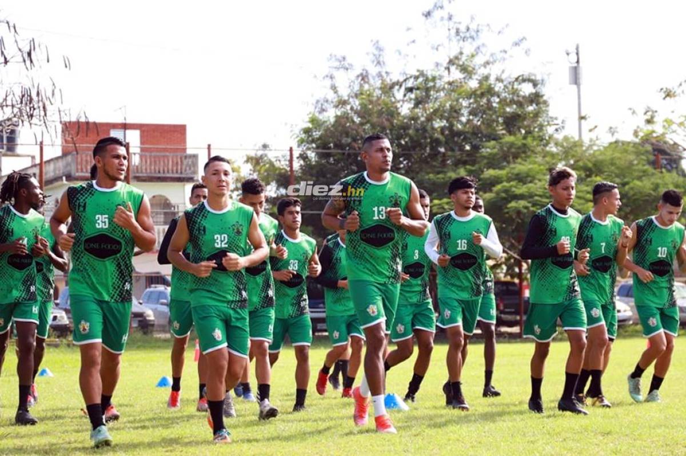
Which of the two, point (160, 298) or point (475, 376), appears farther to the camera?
point (160, 298)

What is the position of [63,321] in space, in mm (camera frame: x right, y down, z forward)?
(-8020, 2687, 32312)

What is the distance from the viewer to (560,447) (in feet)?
27.7

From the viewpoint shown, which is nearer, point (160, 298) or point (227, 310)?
point (227, 310)

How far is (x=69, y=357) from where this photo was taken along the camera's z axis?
26.1 meters

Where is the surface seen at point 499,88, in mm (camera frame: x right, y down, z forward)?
(5432, -4809, 39031)

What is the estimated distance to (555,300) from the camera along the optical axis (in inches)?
443

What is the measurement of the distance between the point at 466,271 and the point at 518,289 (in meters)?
25.8

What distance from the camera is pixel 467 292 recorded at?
12516 mm

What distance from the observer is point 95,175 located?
10.3 metres

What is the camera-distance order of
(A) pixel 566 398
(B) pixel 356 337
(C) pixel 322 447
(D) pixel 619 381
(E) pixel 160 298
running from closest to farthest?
(C) pixel 322 447, (A) pixel 566 398, (B) pixel 356 337, (D) pixel 619 381, (E) pixel 160 298

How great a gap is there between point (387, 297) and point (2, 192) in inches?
177

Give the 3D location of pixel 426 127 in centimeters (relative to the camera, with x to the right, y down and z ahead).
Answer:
(282, -339, 3794)

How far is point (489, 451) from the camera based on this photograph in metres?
8.24

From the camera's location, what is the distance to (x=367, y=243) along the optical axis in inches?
390

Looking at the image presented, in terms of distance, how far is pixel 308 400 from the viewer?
13484mm

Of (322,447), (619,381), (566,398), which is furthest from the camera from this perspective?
(619,381)

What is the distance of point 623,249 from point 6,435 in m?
6.56

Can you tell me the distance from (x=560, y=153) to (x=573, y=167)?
1007 millimetres

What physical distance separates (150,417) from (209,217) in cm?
331

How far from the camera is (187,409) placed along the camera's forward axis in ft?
40.7

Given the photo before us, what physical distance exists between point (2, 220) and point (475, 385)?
7382 millimetres

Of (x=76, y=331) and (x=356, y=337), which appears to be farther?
(x=356, y=337)
